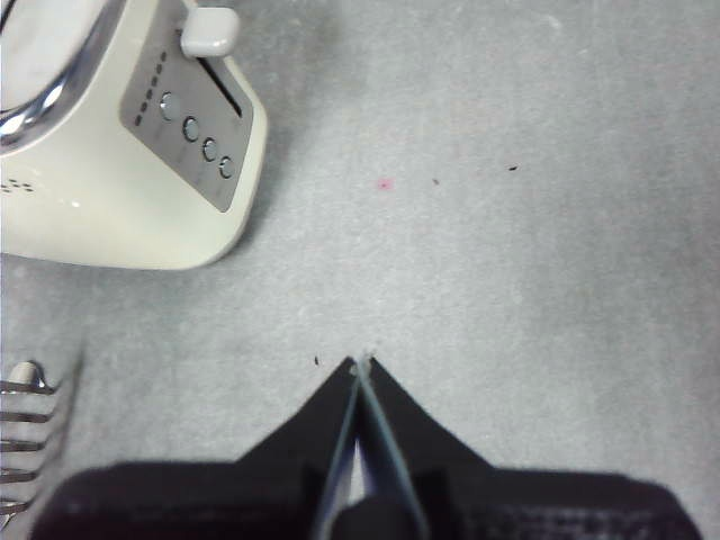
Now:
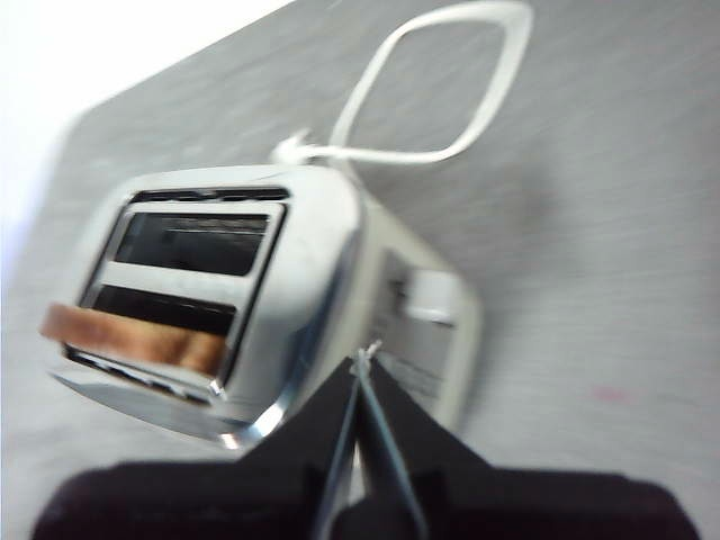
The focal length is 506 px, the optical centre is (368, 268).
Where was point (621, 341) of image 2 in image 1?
[388, 143]
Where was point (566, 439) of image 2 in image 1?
[342, 226]
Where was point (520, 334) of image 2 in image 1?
[304, 146]
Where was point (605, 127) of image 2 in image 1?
out of view
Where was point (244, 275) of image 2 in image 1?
out of view
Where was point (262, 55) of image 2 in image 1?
out of view
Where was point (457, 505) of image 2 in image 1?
on the gripper
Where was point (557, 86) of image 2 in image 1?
out of view
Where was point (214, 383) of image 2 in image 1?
out of view
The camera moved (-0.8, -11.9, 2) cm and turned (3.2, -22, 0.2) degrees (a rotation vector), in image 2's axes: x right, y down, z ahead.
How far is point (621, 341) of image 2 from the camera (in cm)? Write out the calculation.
Match in image 1: (388, 143)
Lens distortion: small
Corrected for the turn = (388, 143) rotated by (-3.2, 22, -0.2) degrees = (594, 162)
Shift in y = 162 − 341 = -179 px
Pixels from centre = 162 − 268 = -106 px
Depth = (focal length × move down − pixels from centre × move ahead) ÷ shift = (506 × (-11.9) − (-106) × 2) ÷ (-179) = (-6021.4 − (-212)) ÷ (-179) = -5809.4 ÷ (-179) = 32.5 cm
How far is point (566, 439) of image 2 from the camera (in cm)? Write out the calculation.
Match in image 1: (342, 226)
Lens distortion: small
Corrected for the turn = (342, 226) rotated by (-3.2, 22, -0.2) degrees = (543, 253)
Shift in y = 253 − 439 = -186 px
Pixels from centre = 253 − 268 = -15 px
Depth = (focal length × move down − pixels from centre × move ahead) ÷ shift = (506 × (-11.9) − (-15) × 2) ÷ (-186) = (-6021.4 − (-30)) ÷ (-186) = -5991.4 ÷ (-186) = 32.2 cm
